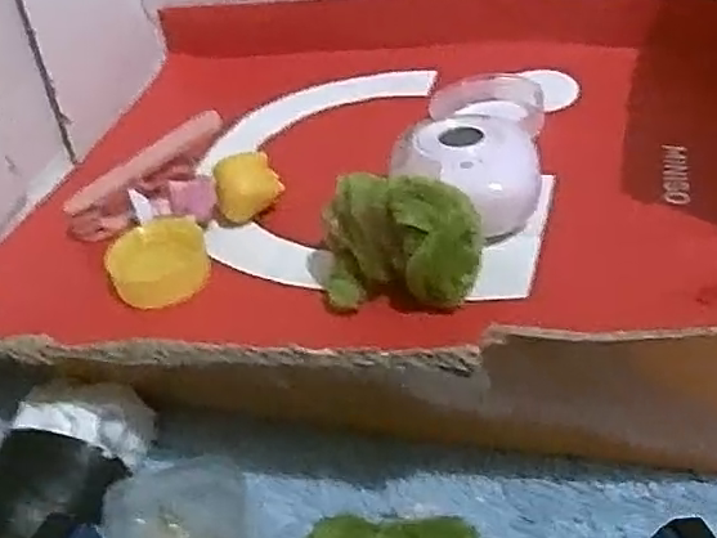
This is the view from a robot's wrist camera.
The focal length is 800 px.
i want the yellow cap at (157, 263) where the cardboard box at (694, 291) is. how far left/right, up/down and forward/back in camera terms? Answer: right 5.8 inches, down 0.4 inches, back 1.2 inches
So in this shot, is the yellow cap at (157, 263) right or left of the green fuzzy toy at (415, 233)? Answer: left
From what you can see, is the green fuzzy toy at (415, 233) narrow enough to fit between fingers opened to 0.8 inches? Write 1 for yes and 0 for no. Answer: 0
